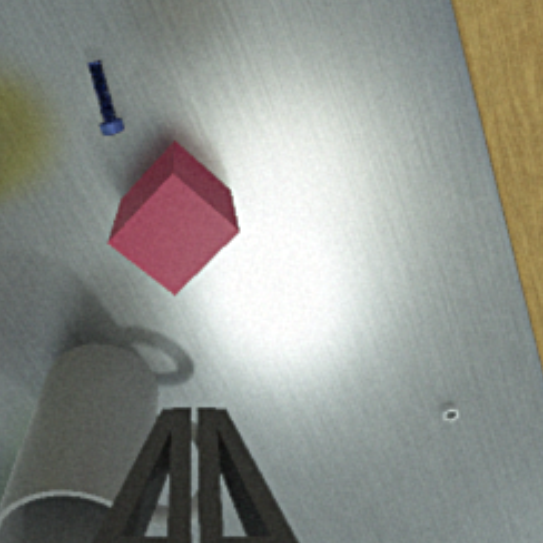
The distance from pixel x=261, y=243 to the bolt @ x=105, y=101 is 0.120 meters.
From the viewpoint of this photo, the block @ x=174, y=219 is 0.246 meters away.
The extra depth of pixel x=261, y=243 over the bolt @ x=105, y=101 is 0.062 meters.
Seen from the camera, the mug @ x=74, y=459 lies at a depth of 0.260 meters.
Between pixel x=423, y=18 and pixel x=521, y=12, the lens is nearest to pixel x=423, y=18.
Of the two, pixel x=234, y=310 and pixel x=61, y=194, the one nearest the camera is pixel x=61, y=194.
Pixel x=521, y=12 lies at a distance from the block @ x=174, y=219 of about 1.178 meters.
A string stretched from the mug @ x=74, y=459 to pixel x=61, y=194 would measure 0.139 meters.
